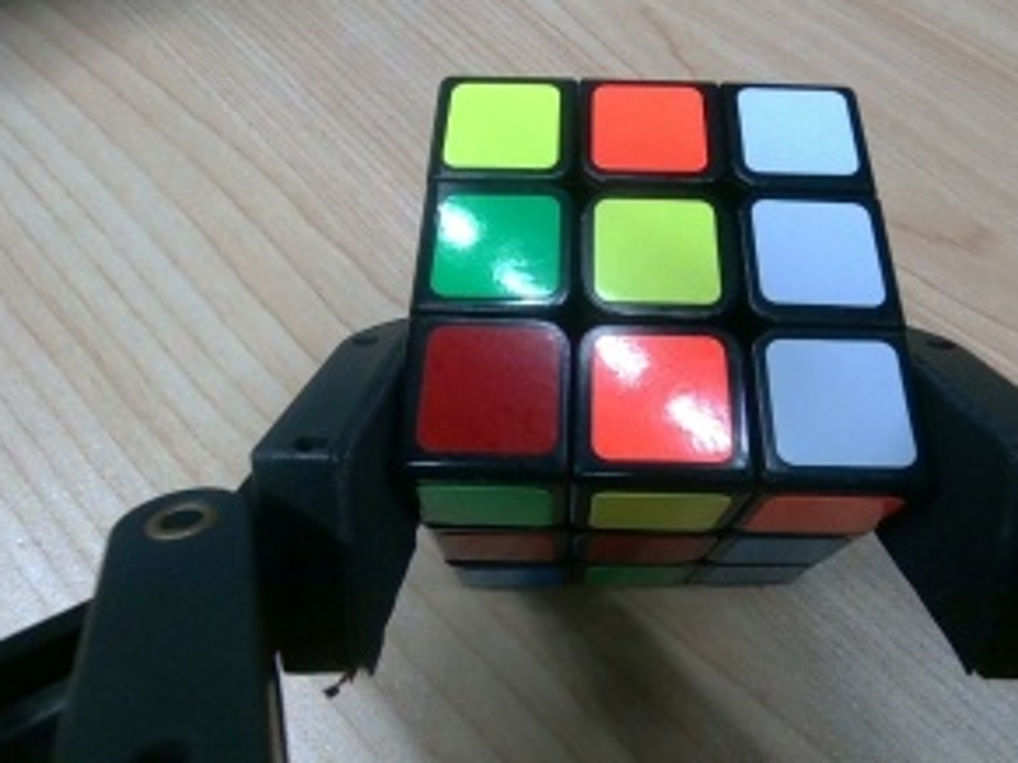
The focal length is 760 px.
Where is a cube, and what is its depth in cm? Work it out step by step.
Location: (655, 257)
Opposite edges: (414, 332), (900, 332)
Size in the image = 900 - 414 = 486 px
True size ≈ 4.7 cm
Depth = focal length × true size / size in the image = 760 × 4.7 / 486 = 7.3 cm
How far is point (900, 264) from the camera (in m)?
0.155
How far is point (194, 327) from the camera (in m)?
0.147
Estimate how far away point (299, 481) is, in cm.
6.2
